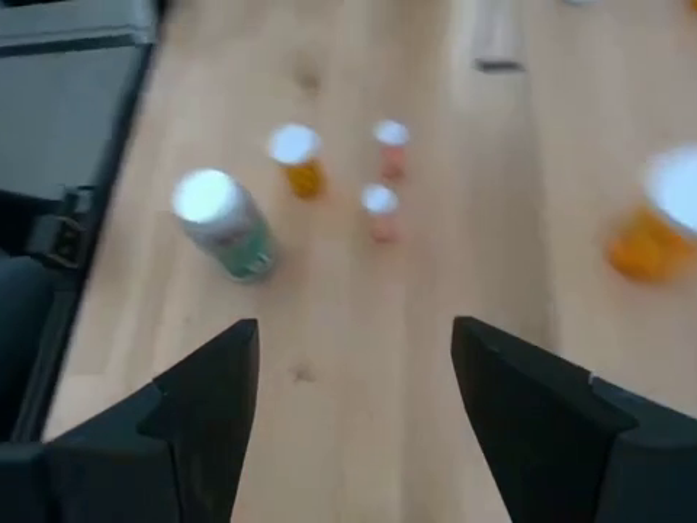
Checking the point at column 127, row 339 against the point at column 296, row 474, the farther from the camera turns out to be the point at column 127, row 339.
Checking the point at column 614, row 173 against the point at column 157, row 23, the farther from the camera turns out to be the point at column 157, row 23.
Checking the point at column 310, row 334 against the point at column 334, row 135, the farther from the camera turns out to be the point at column 334, row 135.
